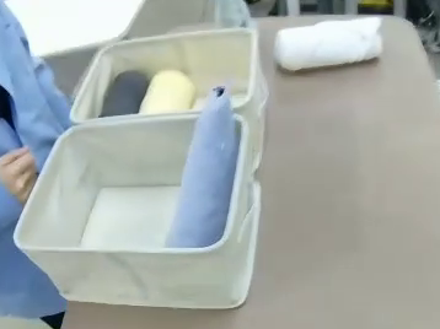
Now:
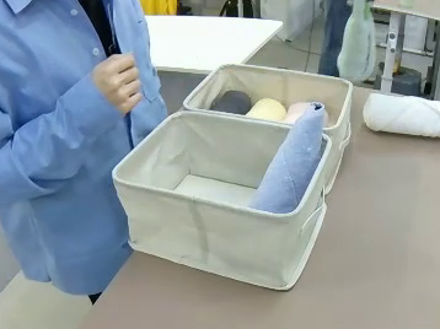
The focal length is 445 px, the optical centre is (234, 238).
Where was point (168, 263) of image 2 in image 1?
[109, 305]
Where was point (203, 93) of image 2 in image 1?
[91, 92]
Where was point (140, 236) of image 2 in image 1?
[69, 285]
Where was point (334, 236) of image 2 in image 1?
[277, 220]
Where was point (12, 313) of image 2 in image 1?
out of view
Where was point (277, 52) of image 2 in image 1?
out of view
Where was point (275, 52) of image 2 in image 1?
out of view
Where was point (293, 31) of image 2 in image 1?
out of view
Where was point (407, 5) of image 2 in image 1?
out of view
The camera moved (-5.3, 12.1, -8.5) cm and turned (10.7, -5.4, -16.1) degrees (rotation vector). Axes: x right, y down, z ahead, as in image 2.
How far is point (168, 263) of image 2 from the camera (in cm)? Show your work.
In image 1: (109, 305)
Lens distortion: small
Corrected for the turn = (109, 305) rotated by (-10.7, 5.4, 16.1) degrees = (123, 357)
Parallax in y = 357 - 263 = 94 px
Pixels from centre = 357 - 238 = 119 px
Depth = (focal length * move down - pixels from centre * move ahead) / parallax = (445 * 12.1 - 119 * (-8.5)) / 94 = (5384.5 - (-1011.5)) / 94 = 6396 / 94 = 68.0 cm
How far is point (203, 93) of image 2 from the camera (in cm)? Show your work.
In image 1: (91, 92)
Lens distortion: too large to triangulate
Estimated depth: about 83.9 cm
